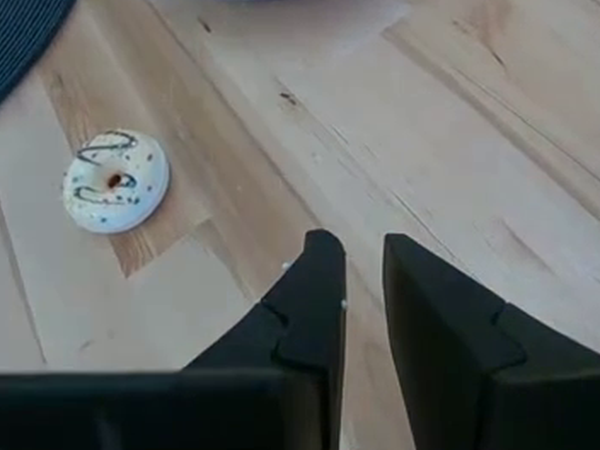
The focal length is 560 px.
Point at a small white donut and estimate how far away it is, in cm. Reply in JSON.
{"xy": [116, 173], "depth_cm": 23.9}
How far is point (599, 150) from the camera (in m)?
0.197
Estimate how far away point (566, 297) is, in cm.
17.5
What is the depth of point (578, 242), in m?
0.183
